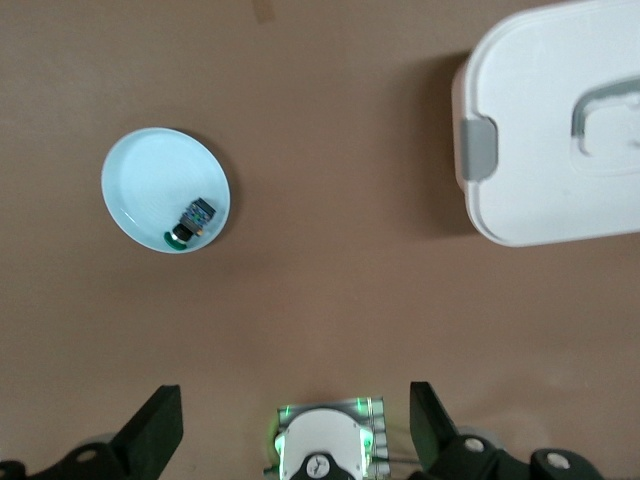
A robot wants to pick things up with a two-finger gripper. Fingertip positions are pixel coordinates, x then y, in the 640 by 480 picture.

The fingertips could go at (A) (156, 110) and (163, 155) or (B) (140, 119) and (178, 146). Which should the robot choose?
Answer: A

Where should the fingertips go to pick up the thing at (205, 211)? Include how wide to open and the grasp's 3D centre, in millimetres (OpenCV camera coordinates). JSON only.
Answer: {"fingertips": [[179, 205], [210, 247]], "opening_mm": 78, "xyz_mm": [-194, -27, 588]}

